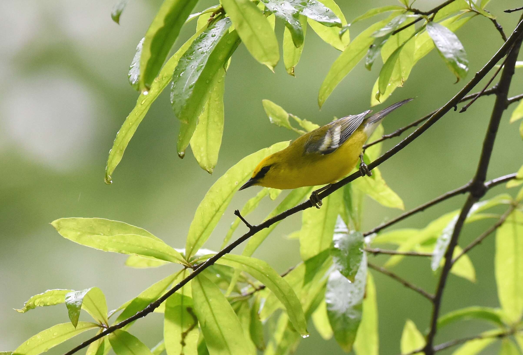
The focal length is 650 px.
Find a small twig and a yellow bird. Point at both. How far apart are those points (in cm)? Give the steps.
Small twig: at (402, 281), depth ~ 43.2 cm
Yellow bird: at (319, 155), depth ~ 41.4 cm
Offset in the image plane ~ 10.1 cm
Depth offset = 43.2 - 41.4 = 1.8 cm
Straight-line distance = sqrt(offset in the image plane**2 + depth offset**2) = sqrt(10.1**2 + 1.8**2) = 10.3 cm
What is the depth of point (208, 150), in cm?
32.9
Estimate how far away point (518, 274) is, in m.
0.459
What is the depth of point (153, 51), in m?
0.255
